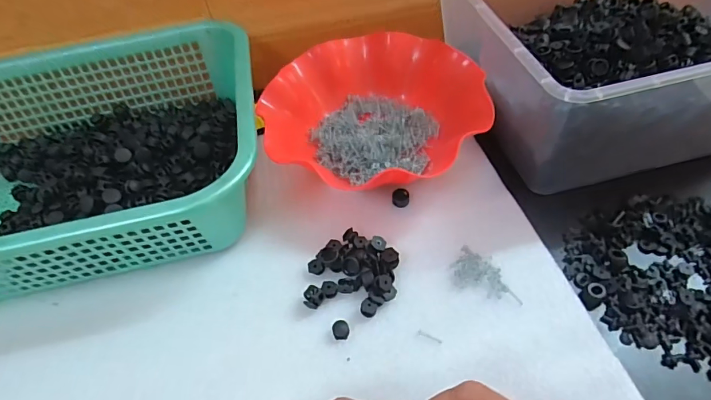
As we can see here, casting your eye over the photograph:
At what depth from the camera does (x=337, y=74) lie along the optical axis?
0.517 m

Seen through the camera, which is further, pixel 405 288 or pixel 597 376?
pixel 405 288

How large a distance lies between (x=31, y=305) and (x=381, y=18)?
0.522 m

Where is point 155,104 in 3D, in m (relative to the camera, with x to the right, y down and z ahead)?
(-0.252, -0.120, 0.553)

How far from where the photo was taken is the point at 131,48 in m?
0.511

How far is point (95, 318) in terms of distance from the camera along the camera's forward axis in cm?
37.7

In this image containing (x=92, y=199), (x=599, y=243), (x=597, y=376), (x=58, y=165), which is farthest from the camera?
(x=58, y=165)

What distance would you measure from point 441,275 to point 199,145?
0.929 feet

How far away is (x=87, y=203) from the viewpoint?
0.428 m

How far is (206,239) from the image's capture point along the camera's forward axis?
0.384 m

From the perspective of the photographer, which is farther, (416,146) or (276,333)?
(416,146)

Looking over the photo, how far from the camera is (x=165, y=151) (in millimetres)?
481

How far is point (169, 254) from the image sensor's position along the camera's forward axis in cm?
38.9

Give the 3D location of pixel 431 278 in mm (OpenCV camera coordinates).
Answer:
(64, 67, 371)

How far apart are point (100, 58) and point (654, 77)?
553 mm

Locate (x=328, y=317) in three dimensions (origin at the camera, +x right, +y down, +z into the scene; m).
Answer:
(-0.022, 0.097, 0.360)

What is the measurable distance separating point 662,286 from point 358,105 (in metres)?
0.346

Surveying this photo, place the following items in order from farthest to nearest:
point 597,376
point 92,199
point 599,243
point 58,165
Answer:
point 58,165 → point 92,199 → point 599,243 → point 597,376

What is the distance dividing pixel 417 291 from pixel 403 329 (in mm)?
35

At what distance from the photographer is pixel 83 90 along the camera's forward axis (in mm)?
529

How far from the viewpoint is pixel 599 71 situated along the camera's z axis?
44.9 cm

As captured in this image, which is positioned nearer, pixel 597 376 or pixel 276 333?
pixel 597 376

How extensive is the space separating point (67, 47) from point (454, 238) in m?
0.485
